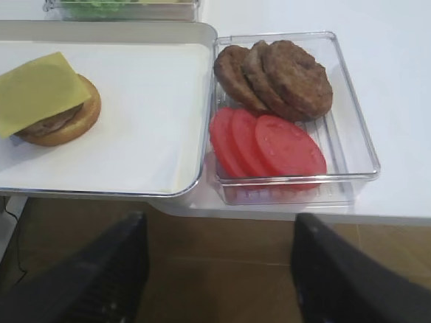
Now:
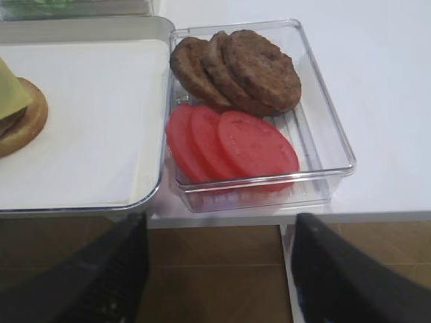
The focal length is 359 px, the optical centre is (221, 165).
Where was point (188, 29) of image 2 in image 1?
[230, 37]
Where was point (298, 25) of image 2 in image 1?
[333, 37]
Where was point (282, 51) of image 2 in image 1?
[316, 61]
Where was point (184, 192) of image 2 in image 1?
[222, 186]
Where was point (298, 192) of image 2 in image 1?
[324, 193]
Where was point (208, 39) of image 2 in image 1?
[249, 47]
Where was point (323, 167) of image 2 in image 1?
[349, 171]
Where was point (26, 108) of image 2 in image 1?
[83, 103]
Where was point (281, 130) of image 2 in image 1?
[311, 134]
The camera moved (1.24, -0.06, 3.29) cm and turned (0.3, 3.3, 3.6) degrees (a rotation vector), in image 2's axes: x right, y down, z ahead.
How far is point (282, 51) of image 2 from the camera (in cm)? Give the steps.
Same point in image 1: (316, 61)
Lens distortion: small
Without the rotation = (316, 61) rotated by (-0.3, -3.3, -3.6) degrees = (288, 59)
Parallax in y = 59 - 51 = 8 px, too small to triangulate
Depth by eye ≈ 39.1 cm
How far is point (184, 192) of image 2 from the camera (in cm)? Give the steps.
Same point in image 1: (222, 186)
Lens distortion: small
Without the rotation = (222, 186) rotated by (-0.3, -3.3, -3.6) degrees = (203, 188)
Parallax in x = 203 - 184 = 19 px
Pixels from centre = 203 - 221 = -18 px
Depth = (focal length · move right - pixels from centre · move ahead) / parallax = (359 · 1.24 - (-18) · 3.29) / 19 = (445.16 - (-59.22)) / 19 = 504.38 / 19 = 26.5 cm
